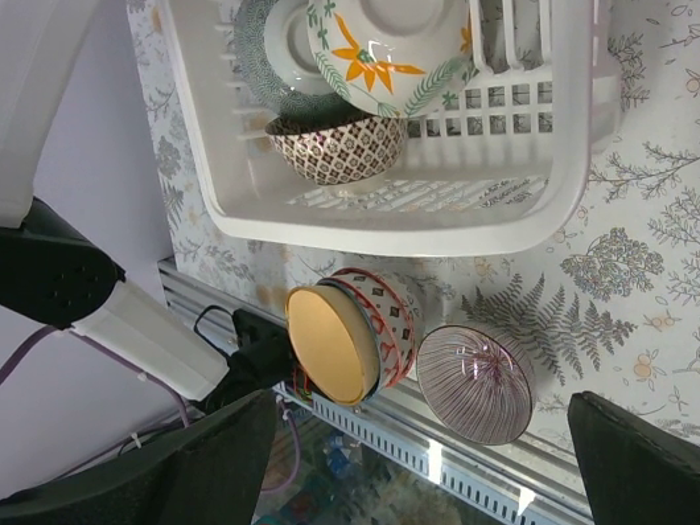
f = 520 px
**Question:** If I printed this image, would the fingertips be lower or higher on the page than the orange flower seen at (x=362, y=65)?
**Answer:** lower

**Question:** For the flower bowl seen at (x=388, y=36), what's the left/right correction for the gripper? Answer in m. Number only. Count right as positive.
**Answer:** -0.020

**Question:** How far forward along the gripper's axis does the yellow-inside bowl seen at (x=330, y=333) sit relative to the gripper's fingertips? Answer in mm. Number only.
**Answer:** 181

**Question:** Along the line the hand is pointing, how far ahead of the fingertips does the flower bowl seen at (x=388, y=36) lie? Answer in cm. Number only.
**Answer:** 23.8

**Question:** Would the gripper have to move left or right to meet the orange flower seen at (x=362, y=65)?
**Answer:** left

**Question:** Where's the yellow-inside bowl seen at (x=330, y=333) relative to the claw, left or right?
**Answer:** left

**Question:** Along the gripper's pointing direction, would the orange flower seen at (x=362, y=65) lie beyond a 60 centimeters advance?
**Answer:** no

